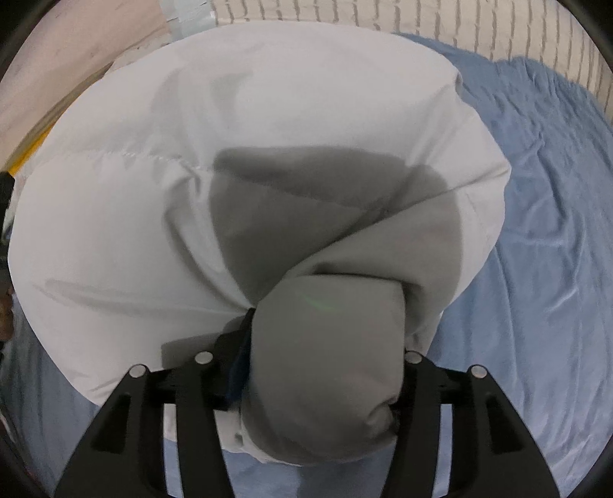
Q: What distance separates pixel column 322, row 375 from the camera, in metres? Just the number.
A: 0.063
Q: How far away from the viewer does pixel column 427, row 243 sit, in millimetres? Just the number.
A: 87
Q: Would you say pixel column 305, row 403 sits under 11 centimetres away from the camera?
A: yes
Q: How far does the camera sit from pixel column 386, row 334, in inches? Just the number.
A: 2.8
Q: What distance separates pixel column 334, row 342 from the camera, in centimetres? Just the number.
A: 6.9
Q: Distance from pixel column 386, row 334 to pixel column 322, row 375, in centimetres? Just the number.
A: 2.5
